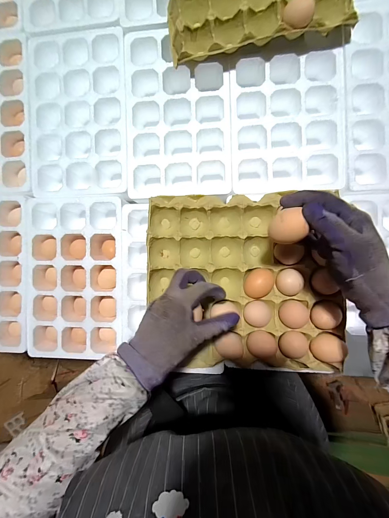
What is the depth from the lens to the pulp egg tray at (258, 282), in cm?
39.4
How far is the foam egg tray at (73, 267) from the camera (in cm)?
48.3
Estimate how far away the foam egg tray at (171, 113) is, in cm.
45.8
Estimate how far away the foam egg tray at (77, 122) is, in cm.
47.9
